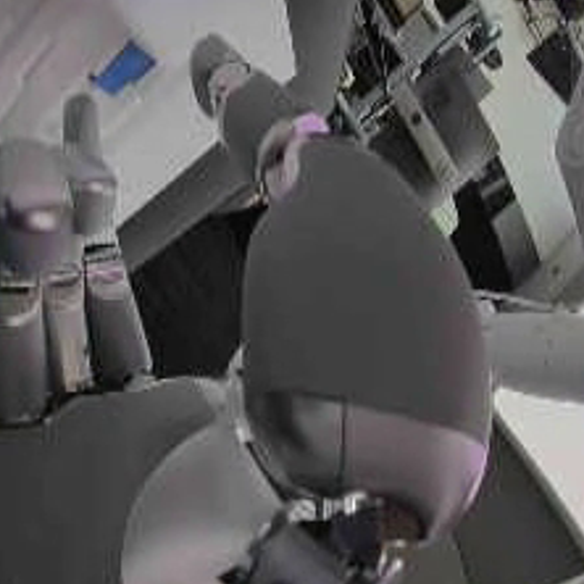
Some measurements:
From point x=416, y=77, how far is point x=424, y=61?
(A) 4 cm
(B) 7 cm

(B)

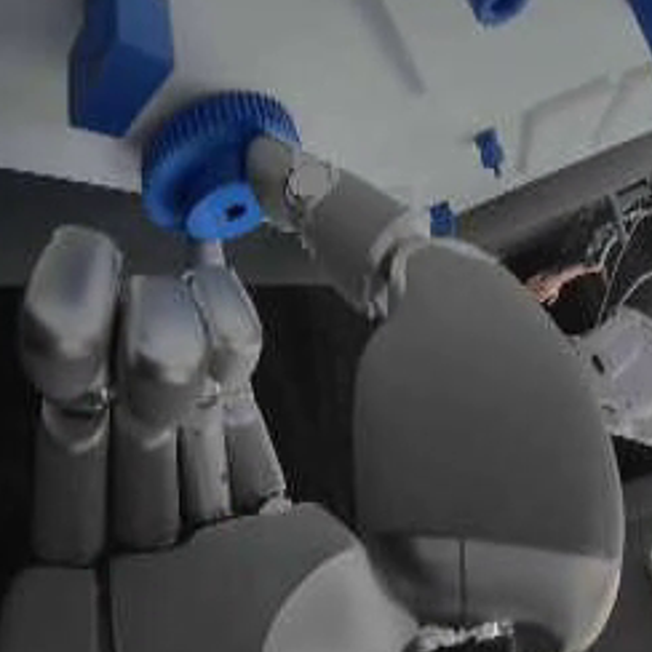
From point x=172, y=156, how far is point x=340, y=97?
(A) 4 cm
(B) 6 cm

(B)

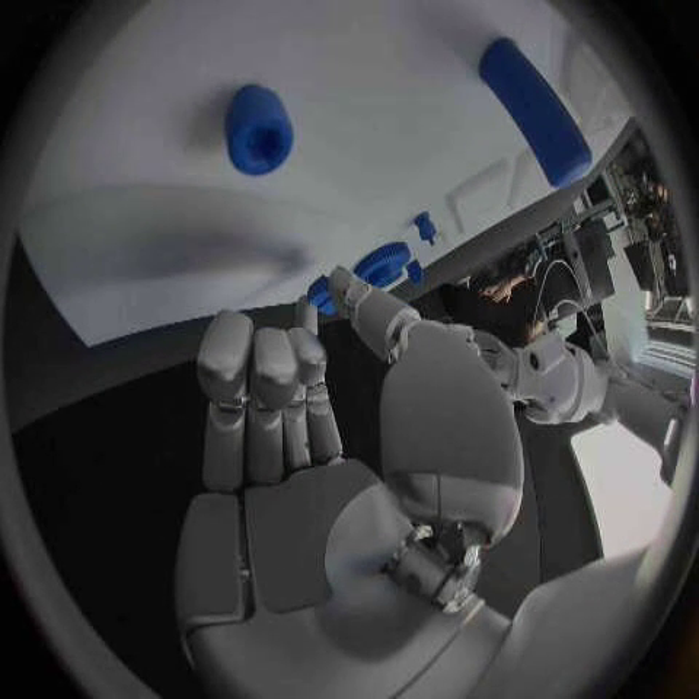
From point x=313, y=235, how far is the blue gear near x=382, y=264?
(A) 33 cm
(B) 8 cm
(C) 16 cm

(B)

